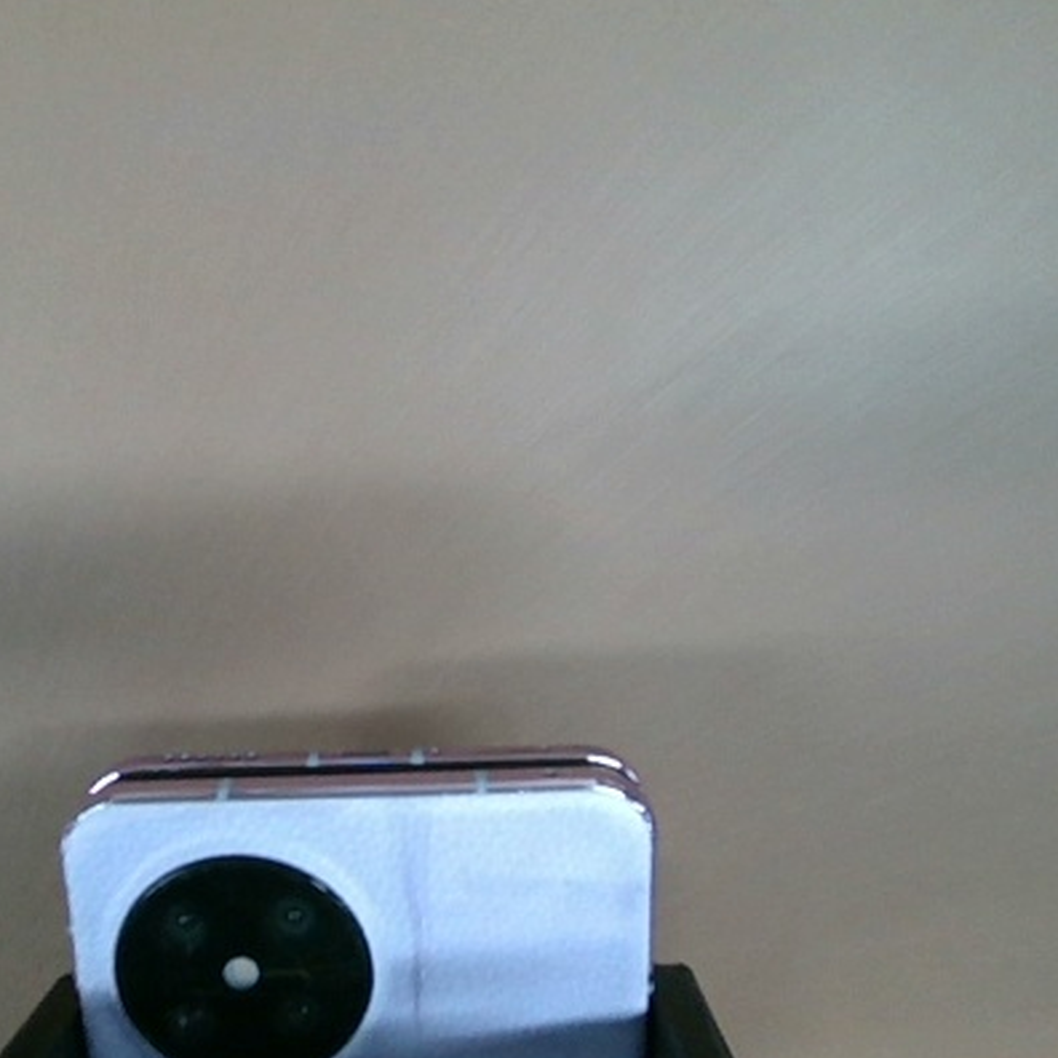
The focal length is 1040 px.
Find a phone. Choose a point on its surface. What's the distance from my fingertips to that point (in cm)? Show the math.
Where the fingertips would meet: pixel (376, 997), depth ≈ 16.4 cm
Phone: pixel (364, 971), depth ≈ 13.1 cm
Forward = object depth - fingertip depth = 13.1 - 16.4 = -3.3 cm
Right of the fingertips ≈ 0.1 cm
Down from the fingertips ≈ -1.5 cm
Distance = √(forward² + right² + down²) = √((-3.3)² + 0.1² + (-1.5)²) = 3.6 cm
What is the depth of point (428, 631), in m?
0.203
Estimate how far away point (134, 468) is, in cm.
19.6
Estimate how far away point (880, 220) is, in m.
0.193
